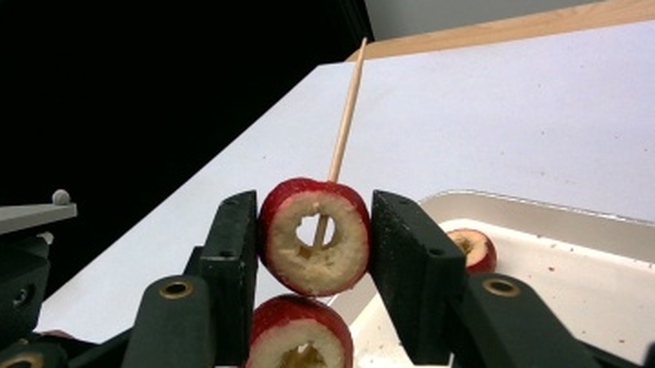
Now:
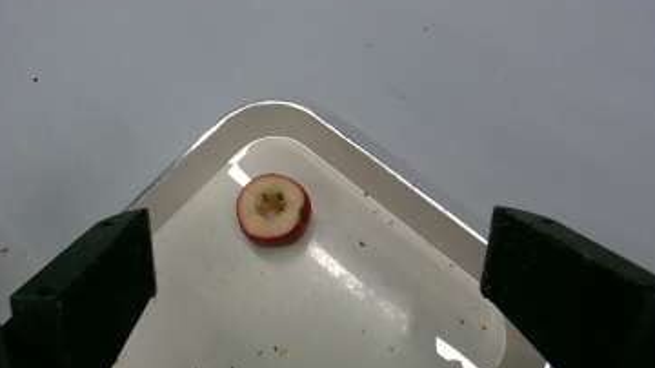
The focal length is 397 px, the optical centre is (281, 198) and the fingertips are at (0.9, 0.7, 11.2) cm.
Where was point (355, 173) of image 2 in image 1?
[525, 225]
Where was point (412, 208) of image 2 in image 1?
[588, 231]
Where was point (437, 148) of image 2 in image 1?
[591, 196]
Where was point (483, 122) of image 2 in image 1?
[624, 170]
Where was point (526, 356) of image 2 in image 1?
out of view
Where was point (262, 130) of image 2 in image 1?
[439, 217]
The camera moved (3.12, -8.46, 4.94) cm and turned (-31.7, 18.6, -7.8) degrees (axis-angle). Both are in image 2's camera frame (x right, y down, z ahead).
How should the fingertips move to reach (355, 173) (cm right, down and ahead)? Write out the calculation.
Same point in image 1: (525, 225)
Lens distortion: small
Without the rotation = (525, 225) rotated by (31.7, -18.6, 7.8) degrees = (394, 25)
Shift in y = 25 - 173 = -148 px
Pixels from centre = 25 - 198 = -173 px
Depth = (focal length * move down - pixels from centre * move ahead) / shift = (397 * (-8.46) - (-173) * 4.94) / (-148) = (-3358.62 - (-854.62)) / (-148) = -2504 / (-148) = 16.9 cm
Right of the camera = (x - centre x) * depth / focal length = (355 - 281) * 16.9 / 397 = 3.2 cm
Down from the camera = (y - centre y) * depth / focal length = (173 - 198) * 16.9 / 397 = -1.1 cm
Offset = (right, down, depth) - fingertips = (3.2, -1.1, 16.9) - (0.9, 0.7, 11.2) = (2.3, -1.8, 5.7) cm
Would closing now pinch that exact spot? no
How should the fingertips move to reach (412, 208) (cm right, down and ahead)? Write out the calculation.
Same point in image 1: (588, 231)
Lens distortion: small
Without the rotation = (588, 231) rotated by (31.7, -18.6, 7.8) degrees = (441, 42)
Shift in y = 42 - 208 = -166 px
Pixels from centre = 42 - 198 = -156 px
Depth = (focal length * move down - pixels from centre * move ahead) / shift = (397 * (-8.46) - (-156) * 4.94) / (-166) = (-3358.62 - (-770.64)) / (-166) = -2587.98 / (-166) = 15.6 cm
Right of the camera = (x - centre x) * depth / focal length = (412 - 281) * 15.6 / 397 = 5.1 cm
Down from the camera = (y - centre y) * depth / focal length = (208 - 198) * 15.6 / 397 = 0.4 cm
Offset = (right, down, depth) - fingertips = (5.1, 0.4, 15.6) - (0.9, 0.7, 11.2) = (4.2, -0.3, 4.4) cm
Would closing now pinch that exact spot? no
